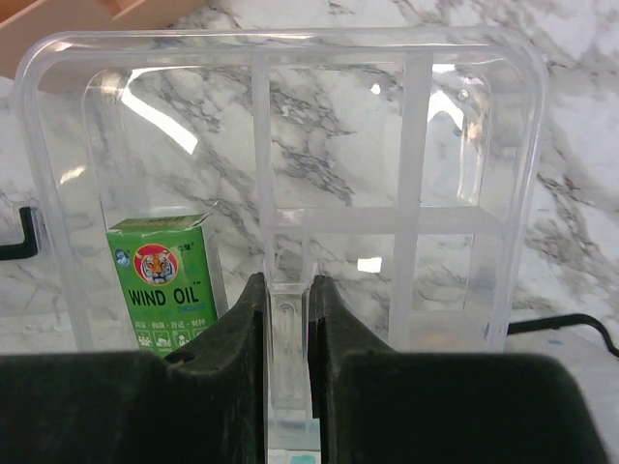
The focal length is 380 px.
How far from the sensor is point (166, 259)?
130 mm

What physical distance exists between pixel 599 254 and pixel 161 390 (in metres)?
0.38

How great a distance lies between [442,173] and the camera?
0.980 feet

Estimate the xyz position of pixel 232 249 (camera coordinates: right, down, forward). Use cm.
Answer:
(-6.5, 1.3, 31.6)

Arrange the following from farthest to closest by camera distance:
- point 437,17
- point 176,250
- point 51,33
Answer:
point 437,17 > point 51,33 > point 176,250

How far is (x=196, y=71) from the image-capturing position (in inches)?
11.65

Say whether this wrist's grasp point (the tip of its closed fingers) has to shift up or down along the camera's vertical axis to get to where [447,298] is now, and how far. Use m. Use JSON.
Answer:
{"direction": "down", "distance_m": 0.036}

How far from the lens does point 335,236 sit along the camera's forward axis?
0.31 m

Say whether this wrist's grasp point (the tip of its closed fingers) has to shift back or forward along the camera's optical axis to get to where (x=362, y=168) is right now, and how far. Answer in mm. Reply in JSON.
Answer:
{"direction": "forward", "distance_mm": 157}

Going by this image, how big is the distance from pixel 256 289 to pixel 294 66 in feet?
0.75

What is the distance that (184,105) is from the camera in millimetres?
300

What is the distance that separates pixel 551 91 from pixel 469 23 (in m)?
0.09

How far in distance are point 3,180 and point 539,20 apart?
44.5cm

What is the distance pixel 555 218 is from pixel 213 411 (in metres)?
0.34

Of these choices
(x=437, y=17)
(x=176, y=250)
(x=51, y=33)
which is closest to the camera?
(x=176, y=250)

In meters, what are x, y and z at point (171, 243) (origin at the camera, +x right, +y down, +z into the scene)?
(-0.047, 0.003, 0.129)

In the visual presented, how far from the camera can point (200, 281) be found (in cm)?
13.4

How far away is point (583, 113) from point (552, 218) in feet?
0.28

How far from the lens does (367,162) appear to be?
0.31 metres

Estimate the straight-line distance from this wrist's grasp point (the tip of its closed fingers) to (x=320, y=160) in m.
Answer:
0.17

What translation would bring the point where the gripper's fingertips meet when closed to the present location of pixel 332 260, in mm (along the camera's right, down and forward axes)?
(24, 4, 166)

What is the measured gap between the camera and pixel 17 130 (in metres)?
0.30

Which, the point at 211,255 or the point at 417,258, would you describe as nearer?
the point at 211,255

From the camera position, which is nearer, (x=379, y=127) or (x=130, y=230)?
(x=130, y=230)

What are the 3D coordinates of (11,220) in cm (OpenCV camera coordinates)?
(-24.9, -1.1, 31.2)

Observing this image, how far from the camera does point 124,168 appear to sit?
302 mm
